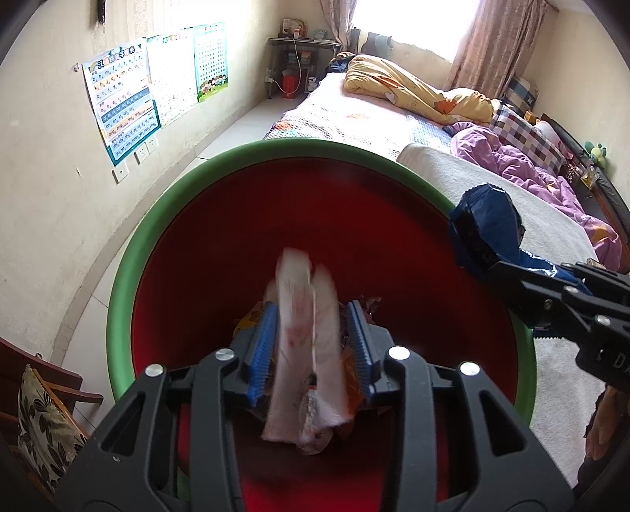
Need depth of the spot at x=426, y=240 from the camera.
~0.179 m
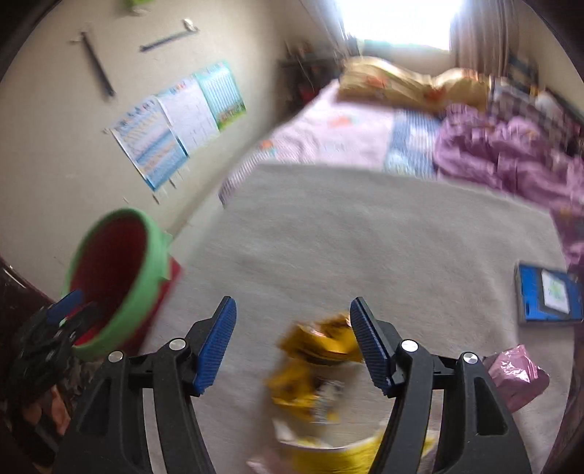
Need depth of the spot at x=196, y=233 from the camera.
~1.449 m
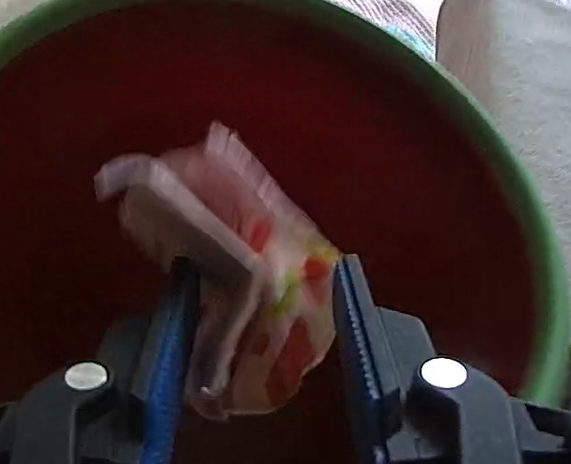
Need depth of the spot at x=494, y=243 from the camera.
~0.196 m
